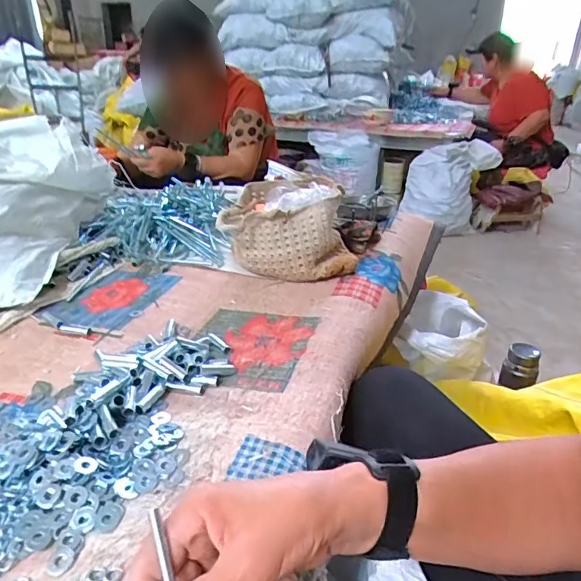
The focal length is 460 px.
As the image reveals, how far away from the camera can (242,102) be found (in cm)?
137.0

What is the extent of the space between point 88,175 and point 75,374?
42.3cm

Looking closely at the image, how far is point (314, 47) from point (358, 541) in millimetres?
2656

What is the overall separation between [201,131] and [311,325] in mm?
972

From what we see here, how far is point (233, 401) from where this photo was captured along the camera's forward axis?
0.490 meters

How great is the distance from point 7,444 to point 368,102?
2.623 meters

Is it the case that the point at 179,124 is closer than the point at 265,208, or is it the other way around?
the point at 265,208

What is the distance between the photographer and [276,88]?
8.755 ft

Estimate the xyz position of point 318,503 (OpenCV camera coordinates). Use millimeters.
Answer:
(16, 123, 267)

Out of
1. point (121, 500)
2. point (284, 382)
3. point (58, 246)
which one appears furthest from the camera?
point (58, 246)

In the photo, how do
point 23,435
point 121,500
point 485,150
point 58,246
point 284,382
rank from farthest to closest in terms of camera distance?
point 485,150 > point 58,246 > point 284,382 > point 23,435 > point 121,500

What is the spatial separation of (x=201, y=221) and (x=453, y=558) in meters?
0.734

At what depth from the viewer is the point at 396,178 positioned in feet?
8.408

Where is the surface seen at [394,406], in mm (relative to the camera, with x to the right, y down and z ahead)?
(120, 135, 536)

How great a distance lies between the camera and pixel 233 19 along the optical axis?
8.412 ft

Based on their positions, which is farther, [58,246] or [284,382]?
[58,246]

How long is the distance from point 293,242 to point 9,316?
41.9cm

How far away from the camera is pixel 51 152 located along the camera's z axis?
2.477 feet

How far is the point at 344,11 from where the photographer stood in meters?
2.396

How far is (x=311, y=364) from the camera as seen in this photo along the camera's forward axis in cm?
53.4

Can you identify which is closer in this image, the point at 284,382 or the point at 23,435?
the point at 23,435

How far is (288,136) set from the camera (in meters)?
2.467

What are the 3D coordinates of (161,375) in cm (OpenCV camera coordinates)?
(-14.2, 9.3, 50.9)
